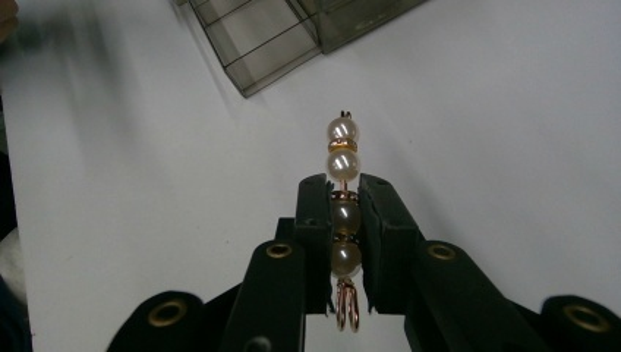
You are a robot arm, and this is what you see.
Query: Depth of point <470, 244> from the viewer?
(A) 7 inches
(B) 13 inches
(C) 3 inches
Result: (A)
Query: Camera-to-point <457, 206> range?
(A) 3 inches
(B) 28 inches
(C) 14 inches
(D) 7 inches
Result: (D)
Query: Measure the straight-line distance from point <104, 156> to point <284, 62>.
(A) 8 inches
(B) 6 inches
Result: (B)
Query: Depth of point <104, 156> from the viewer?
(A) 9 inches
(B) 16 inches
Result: (A)
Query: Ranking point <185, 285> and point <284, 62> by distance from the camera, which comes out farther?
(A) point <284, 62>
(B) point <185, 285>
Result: (A)
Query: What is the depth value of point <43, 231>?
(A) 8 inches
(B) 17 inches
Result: (A)
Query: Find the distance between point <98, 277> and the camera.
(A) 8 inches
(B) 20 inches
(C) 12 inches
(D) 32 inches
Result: (A)
